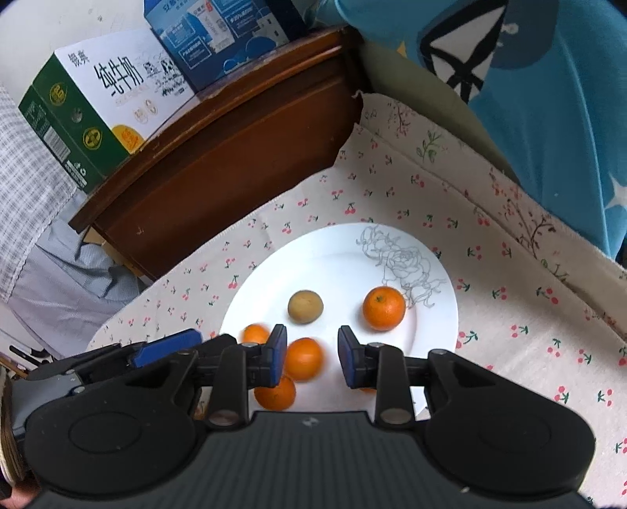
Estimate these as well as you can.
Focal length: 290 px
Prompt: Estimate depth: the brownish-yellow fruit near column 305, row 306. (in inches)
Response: Roughly 9.1 inches.

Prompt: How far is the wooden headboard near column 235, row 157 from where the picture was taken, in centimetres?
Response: About 35.6 centimetres from the camera.

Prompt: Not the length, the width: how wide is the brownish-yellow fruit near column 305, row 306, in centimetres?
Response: 2.9 centimetres or so.

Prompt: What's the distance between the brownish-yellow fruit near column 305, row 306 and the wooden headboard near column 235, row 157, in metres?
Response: I'd say 0.233 metres.

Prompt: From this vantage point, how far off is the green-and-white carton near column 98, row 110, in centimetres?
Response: Somewhere near 25.6 centimetres.

